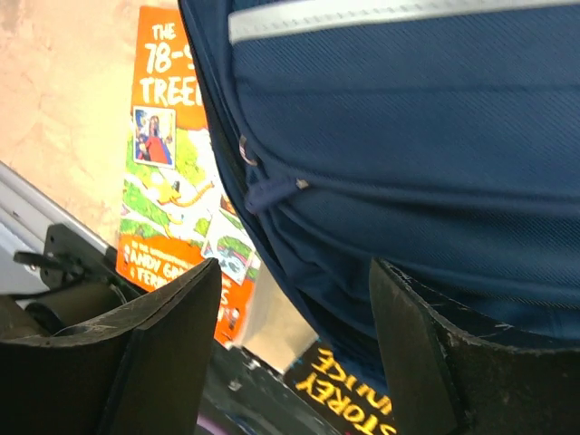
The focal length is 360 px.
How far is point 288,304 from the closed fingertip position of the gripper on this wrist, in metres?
0.110

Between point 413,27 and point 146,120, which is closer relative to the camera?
point 413,27

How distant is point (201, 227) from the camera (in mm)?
242

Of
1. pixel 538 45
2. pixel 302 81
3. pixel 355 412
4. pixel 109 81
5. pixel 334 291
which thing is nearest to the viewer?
pixel 538 45

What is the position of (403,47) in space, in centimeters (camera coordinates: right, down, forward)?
(3.1, -5.2, 10.4)

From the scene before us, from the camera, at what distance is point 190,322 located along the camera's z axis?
0.106m

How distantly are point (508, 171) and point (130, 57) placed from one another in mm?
277

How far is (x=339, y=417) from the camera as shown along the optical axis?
23.1 centimetres

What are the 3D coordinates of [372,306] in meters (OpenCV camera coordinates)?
(0.030, 0.033, 0.140)

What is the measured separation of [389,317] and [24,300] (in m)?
0.285

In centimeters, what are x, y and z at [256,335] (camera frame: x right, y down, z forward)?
(-3.1, 8.6, 27.1)

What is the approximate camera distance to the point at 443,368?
0.073 m

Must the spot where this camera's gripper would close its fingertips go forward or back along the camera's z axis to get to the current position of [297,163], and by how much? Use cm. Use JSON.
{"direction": "back", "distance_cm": 2.6}

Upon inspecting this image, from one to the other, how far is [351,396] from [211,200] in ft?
0.505

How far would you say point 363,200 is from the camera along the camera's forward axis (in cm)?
12.9

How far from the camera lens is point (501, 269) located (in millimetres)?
117

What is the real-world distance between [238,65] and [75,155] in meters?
0.262

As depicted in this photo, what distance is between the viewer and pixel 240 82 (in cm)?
12.9

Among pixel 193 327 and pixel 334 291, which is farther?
pixel 334 291

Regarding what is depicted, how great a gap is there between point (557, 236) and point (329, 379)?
164 mm

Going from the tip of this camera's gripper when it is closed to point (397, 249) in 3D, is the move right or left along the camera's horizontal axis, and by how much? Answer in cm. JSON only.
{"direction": "right", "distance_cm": 3.8}

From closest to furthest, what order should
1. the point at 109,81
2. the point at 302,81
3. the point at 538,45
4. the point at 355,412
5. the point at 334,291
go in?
the point at 538,45, the point at 302,81, the point at 334,291, the point at 355,412, the point at 109,81

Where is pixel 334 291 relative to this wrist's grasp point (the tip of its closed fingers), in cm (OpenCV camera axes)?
(1.7, 1.1, 0.2)

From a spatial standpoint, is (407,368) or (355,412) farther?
(355,412)

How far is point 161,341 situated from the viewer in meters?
0.085

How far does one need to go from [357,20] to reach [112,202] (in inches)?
10.73

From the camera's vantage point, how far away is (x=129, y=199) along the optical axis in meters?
0.268
